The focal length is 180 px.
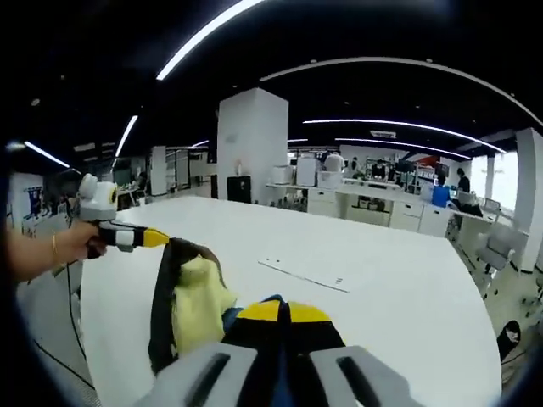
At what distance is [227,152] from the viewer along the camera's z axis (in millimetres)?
3001

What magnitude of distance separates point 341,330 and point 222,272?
0.35 m

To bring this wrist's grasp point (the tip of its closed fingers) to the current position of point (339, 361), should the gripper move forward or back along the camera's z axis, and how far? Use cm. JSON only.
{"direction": "back", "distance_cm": 7.9}

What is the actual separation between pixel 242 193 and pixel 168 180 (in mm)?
4351

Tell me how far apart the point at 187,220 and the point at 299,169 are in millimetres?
1878

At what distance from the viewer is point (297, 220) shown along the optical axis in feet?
3.14

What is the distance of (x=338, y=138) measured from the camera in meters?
5.66

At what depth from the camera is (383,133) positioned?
4834 mm

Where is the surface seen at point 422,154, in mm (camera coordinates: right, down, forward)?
(5067, -2273, 4649)

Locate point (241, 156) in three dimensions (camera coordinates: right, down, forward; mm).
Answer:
(-664, -1042, 2854)

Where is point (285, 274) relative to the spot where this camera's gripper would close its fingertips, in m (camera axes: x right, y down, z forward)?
(0.002, 0.102, 0.355)

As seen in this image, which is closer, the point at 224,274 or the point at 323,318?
the point at 323,318

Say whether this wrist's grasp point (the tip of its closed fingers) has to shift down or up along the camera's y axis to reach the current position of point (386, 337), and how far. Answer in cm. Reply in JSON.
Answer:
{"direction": "down", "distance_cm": 17.4}

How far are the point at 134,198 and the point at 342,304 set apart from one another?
215.85 inches

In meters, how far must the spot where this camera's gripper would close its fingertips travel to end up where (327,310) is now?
0.27

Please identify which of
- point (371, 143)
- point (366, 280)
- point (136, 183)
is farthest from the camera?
point (371, 143)

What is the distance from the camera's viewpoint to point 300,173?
8.176 feet

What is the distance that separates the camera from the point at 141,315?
0.27 meters

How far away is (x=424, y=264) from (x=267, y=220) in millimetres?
770

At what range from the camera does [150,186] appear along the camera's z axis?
4.81 meters

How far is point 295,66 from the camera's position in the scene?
2.00m

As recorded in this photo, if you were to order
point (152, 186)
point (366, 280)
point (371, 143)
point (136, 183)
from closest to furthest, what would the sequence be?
point (366, 280)
point (136, 183)
point (152, 186)
point (371, 143)

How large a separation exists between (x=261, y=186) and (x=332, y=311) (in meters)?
2.79

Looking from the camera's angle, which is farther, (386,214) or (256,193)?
(386,214)

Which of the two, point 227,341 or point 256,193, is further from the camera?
point 256,193

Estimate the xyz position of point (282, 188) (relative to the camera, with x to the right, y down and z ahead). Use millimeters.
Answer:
(25, -518, 3136)

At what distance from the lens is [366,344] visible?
0.784 feet
